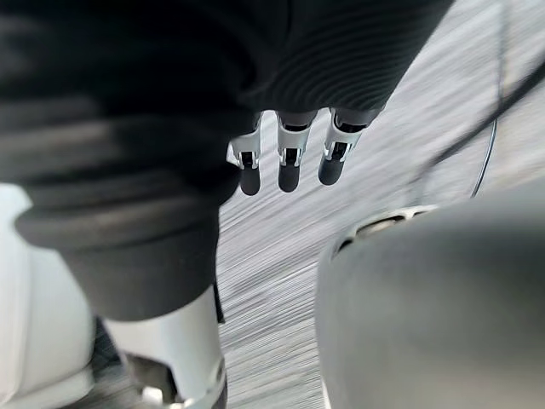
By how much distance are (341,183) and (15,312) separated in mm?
731

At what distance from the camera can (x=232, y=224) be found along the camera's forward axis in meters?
0.70

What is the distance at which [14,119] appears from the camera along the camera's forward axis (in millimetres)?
41

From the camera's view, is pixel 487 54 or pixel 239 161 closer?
pixel 239 161

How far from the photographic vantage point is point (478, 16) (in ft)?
1.74

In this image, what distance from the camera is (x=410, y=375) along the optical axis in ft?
0.46

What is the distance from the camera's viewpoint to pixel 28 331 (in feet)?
1.69

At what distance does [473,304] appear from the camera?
0.14 m

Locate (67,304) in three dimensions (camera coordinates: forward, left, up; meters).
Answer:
(0.600, 0.463, -0.209)

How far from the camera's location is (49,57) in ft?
0.12

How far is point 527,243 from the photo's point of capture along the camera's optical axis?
16.2 centimetres

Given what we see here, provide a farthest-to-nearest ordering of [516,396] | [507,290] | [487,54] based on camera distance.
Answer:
[487,54]
[507,290]
[516,396]

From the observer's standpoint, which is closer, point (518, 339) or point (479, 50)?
point (518, 339)

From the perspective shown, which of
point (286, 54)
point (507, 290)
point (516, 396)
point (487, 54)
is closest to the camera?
point (286, 54)

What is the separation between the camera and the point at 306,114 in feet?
0.42

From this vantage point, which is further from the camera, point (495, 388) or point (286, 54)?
point (495, 388)

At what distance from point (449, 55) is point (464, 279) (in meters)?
0.61

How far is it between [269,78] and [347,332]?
7.23 inches

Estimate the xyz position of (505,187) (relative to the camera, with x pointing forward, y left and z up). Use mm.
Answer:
(477, -452, 52)

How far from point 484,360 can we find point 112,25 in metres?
0.18

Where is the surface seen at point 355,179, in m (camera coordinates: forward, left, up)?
(0.583, -0.206, 0.082)

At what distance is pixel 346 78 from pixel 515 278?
0.16 m
